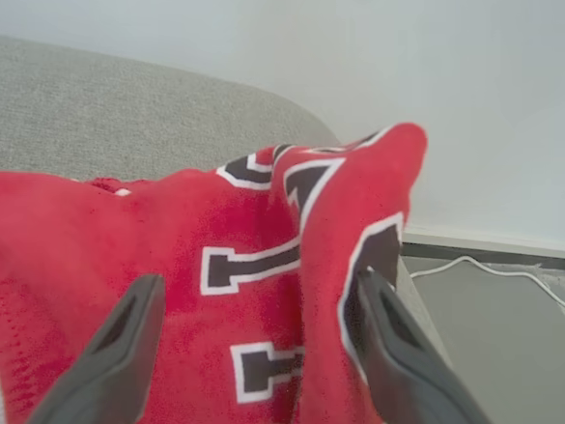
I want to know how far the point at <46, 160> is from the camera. The depth is 21.5 centimeters.
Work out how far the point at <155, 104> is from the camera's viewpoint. The point at <155, 104> sits about 29.6 centimeters away.
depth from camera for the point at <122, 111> Maybe 27.4 centimeters.
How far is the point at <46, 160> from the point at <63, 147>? Roughly 1.4 centimeters in a straight line.
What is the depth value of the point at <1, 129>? 21.6 centimeters, roughly.
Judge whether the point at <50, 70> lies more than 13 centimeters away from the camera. Yep.
